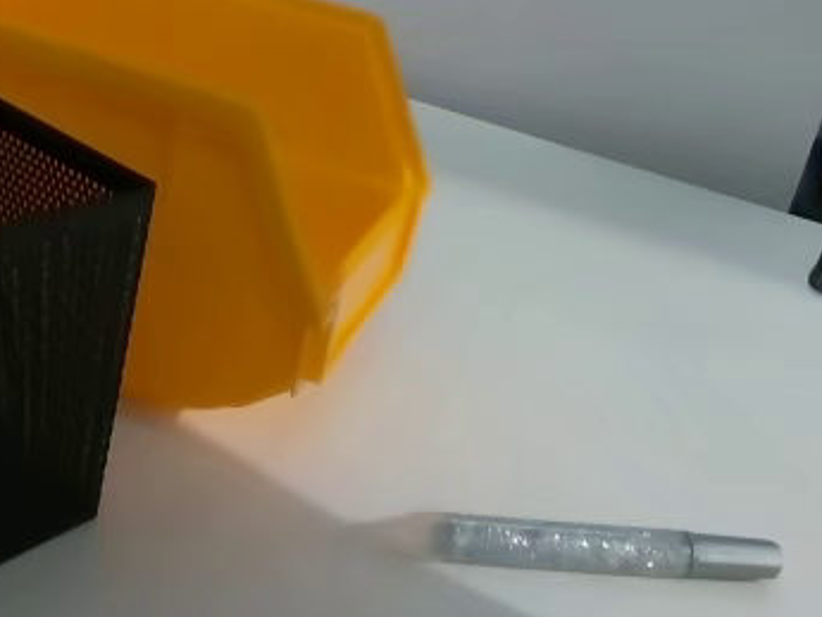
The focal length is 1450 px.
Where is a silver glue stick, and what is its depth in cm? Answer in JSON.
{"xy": [611, 551], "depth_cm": 44.8}
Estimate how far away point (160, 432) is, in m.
0.476
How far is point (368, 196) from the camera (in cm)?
54.7
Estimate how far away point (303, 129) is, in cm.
55.5
